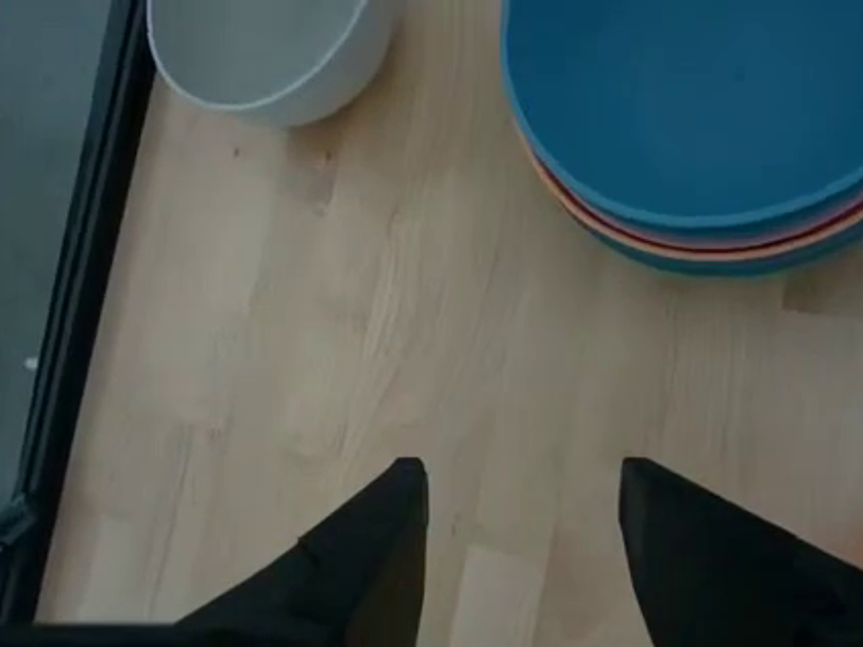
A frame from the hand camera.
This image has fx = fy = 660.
Reading the photo left to right like a line of English text, do you come to the blue bowl at (759, 266) before or after the photo's centre? Answer: after
If I poke the white bowl at (270, 60) on its left side, will it slide toward the centre of the photo? Answer: yes
If this photo were flipped top to bottom, which half would the white bowl at (270, 60) appear in, left or right? Answer: left
